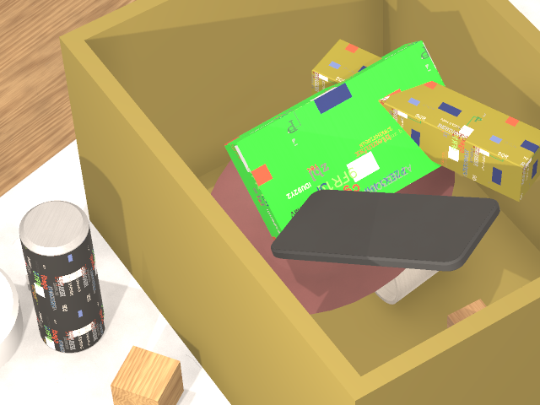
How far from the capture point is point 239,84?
5.863 feet

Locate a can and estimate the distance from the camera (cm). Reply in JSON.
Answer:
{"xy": [62, 276], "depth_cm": 165.1}

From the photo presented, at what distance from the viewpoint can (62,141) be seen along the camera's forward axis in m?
2.86

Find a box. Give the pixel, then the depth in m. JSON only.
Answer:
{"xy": [336, 140], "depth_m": 1.643}

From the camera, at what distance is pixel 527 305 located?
1.47m

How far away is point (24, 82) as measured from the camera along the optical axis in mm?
2927

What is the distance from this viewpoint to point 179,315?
1710mm

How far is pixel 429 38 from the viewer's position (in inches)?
69.86

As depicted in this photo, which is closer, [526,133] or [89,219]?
[526,133]

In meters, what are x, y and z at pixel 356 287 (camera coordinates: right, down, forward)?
(0.066, 0.065, 1.665)

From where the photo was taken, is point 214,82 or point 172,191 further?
point 214,82

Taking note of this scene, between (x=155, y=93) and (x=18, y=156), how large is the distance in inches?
44.67

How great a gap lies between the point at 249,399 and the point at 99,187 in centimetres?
22.3

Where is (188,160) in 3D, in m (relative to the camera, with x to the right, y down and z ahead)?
(-0.068, -0.035, 1.816)

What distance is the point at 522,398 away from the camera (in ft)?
5.12

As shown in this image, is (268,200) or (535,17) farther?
(535,17)

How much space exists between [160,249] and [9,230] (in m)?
0.20

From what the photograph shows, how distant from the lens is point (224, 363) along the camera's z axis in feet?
5.44

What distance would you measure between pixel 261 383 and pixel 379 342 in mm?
159
